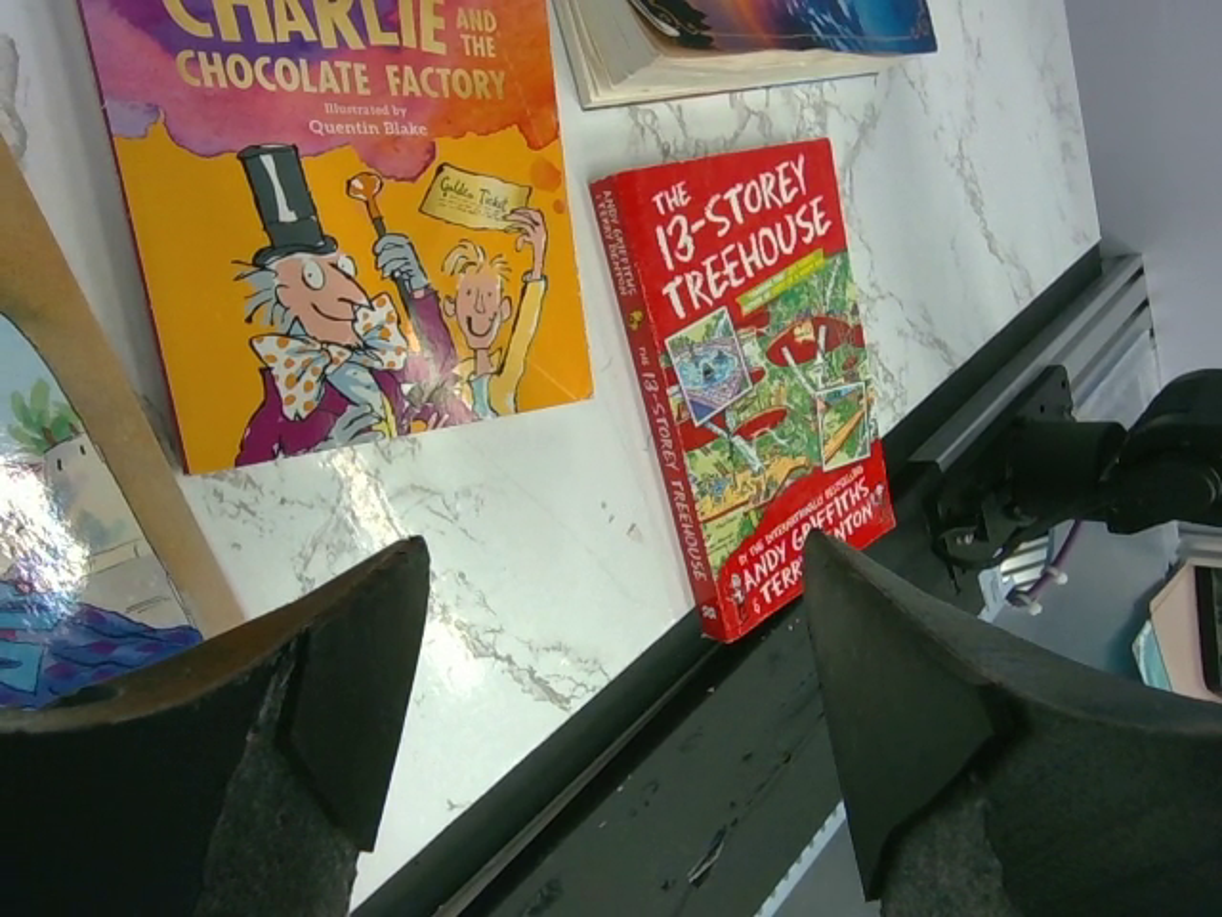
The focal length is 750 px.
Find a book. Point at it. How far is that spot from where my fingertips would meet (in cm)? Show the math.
Where the fingertips would meet: at (613, 555), depth ≈ 14.9 cm
Book: at (728, 247), depth ≈ 31.2 cm
Forward = object depth − fingertip depth = 31.2 − 14.9 = 16.3 cm
Right of the fingertips ≈ 4.6 cm
Down from the fingertips ≈ -10.8 cm
Straight-line distance = √(forward² + right² + down²) = √(16.3² + 4.6² + (-10.8)²) = 20.1 cm
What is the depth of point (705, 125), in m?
0.325
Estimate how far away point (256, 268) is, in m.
0.203
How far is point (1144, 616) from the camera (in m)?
0.665
